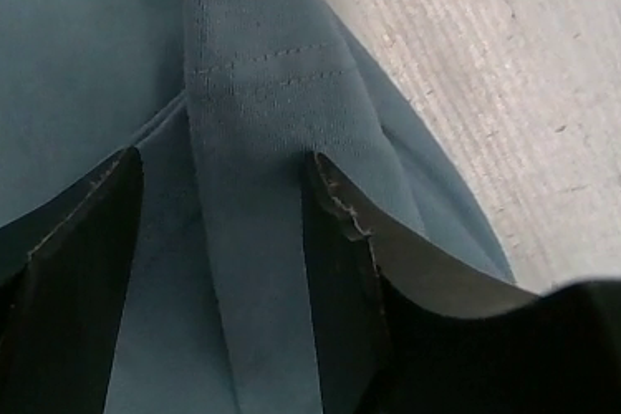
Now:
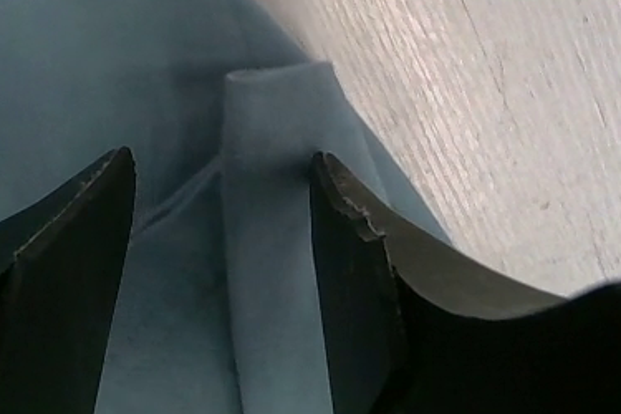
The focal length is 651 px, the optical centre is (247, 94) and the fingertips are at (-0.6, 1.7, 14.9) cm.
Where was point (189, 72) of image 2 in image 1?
out of view
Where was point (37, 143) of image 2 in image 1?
[11, 66]
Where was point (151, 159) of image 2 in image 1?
[129, 84]
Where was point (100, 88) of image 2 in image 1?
[75, 8]
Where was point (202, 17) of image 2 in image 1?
out of view
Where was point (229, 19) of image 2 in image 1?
out of view
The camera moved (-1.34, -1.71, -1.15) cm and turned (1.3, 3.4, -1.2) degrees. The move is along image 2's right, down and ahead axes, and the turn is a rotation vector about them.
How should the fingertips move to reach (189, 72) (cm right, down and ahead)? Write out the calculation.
In image 1: out of view, so can't triangulate
Depth ≈ 16.6 cm
Right of the camera = (x − centre x) × depth ÷ focal length = (189 − 247) × 16.6 ÷ 651 = -1.5 cm
Down from the camera = (y − centre y) × depth ÷ focal length = (72 − 94) × 16.6 ÷ 651 = -0.6 cm
From the fingertips = (right, down, depth) − fingertips = (-1.5, -0.6, 16.6) − (-0.6, 1.7, 14.9) = (-0.9, -2.3, 1.7) cm
Between the fingers? no
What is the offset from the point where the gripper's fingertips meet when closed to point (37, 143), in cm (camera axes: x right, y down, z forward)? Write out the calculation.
In image 1: (11, 66)
Lens distortion: small
Without the rotation = (11, 66) rotated by (-1.3, -3.4, 1.2) degrees = (-33, 75)
Shift in x = -33 − 37 = -70 px
Pixels from centre = -33 − 247 = -280 px
Depth = (focal length × move right − pixels from centre × move ahead) ÷ shift = (651 × (-1.34) − (-280) × (-1.15)) ÷ (-70) = (-872.34 − 322) ÷ (-70) = -1194.34 ÷ (-70) = 17.1 cm
Right of the camera = (x − centre x) × depth ÷ focal length = (37 − 247) × 17.1 ÷ 651 = -5.5 cm
Down from the camera = (y − centre y) × depth ÷ focal length = (143 − 94) × 17.1 ÷ 651 = 1.3 cm
From the fingertips = (right, down, depth) − fingertips = (-5.5, 1.3, 17.1) − (-0.6, 1.7, 14.9) = (-4.9, -0.4, 2.2) cm
Between the fingers? no
